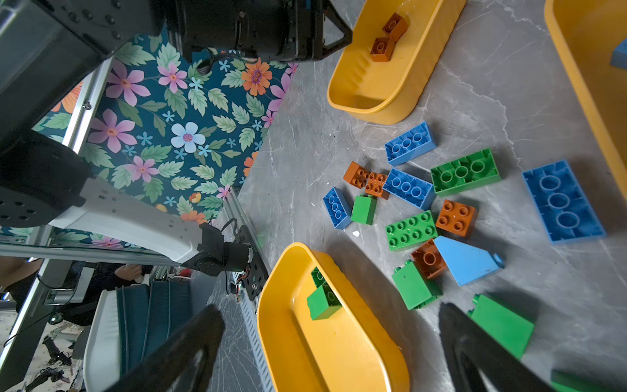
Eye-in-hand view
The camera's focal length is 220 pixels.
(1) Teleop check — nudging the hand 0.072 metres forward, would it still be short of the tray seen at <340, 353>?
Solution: yes
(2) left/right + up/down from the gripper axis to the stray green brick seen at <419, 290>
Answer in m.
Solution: right 0.101 metres / down 0.111 metres
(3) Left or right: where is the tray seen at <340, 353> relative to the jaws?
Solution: right
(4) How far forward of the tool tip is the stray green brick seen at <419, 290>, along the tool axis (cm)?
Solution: about 10.3 centimetres
